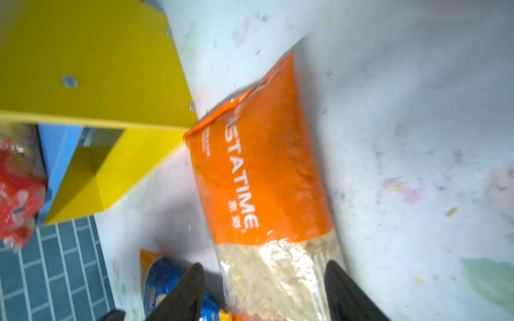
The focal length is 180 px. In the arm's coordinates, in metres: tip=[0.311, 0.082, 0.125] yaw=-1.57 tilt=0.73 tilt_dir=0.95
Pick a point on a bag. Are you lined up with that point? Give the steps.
Bag: at (263, 197)
Spot straight below the gripper: (307, 226)
Offset right in the image ≈ -0.038 m
Offset up in the image ≈ 0.019 m
Image right, in the arm's axes = (cos(yaw), sin(yaw)) = (cos(-1.57), sin(-1.57)) = (0.001, -1.000)
Image up, in the arm's axes = (-sin(yaw), cos(yaw)) = (1.000, 0.001)
Move = offset right * image right + offset up * image up = -0.038 * (0.001, -1.000) + 0.019 * (1.000, 0.001) = (0.019, 0.038) m
New position = tip + move = (0.311, 0.082) + (0.019, 0.038) = (0.330, 0.120) m
Distance to move = sqrt(0.019^2 + 0.038^2) = 0.042 m
Lined up (within 0.02 m)? 0.042 >= 0.02, so no
